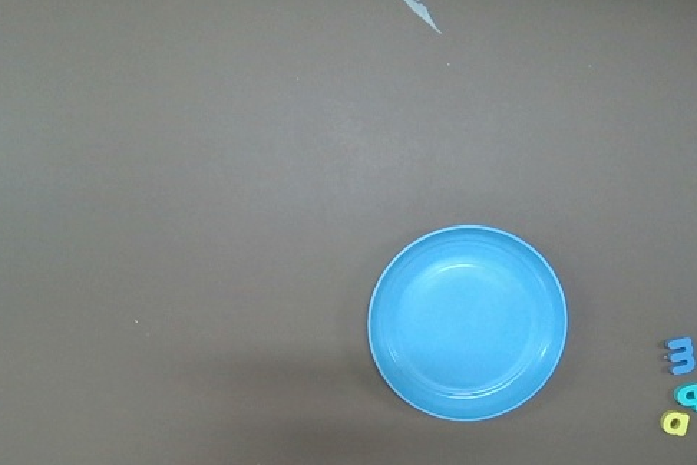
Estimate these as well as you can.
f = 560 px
> In the real world, how wide is the blue plate near (x=469, y=304)?
~19.6 cm.
> What depth would a depth sensor at the camera report for the blue plate near (x=469, y=304)?
~56.5 cm.
